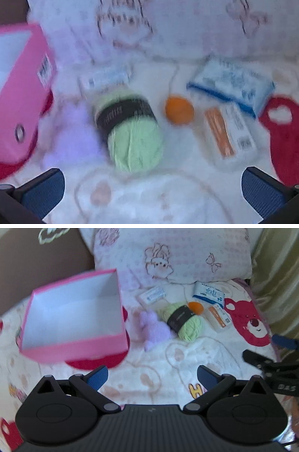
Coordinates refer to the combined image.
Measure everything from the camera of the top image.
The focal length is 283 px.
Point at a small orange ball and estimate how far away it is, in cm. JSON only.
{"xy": [179, 110], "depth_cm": 39.4}
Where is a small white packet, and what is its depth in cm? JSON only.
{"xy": [105, 77], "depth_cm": 45.7}
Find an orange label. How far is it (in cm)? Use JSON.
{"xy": [225, 141], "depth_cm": 35.0}
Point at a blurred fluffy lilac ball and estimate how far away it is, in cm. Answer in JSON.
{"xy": [73, 133], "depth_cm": 41.4}
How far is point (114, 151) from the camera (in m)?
0.333
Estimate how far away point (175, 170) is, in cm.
35.8
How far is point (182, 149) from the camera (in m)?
0.380
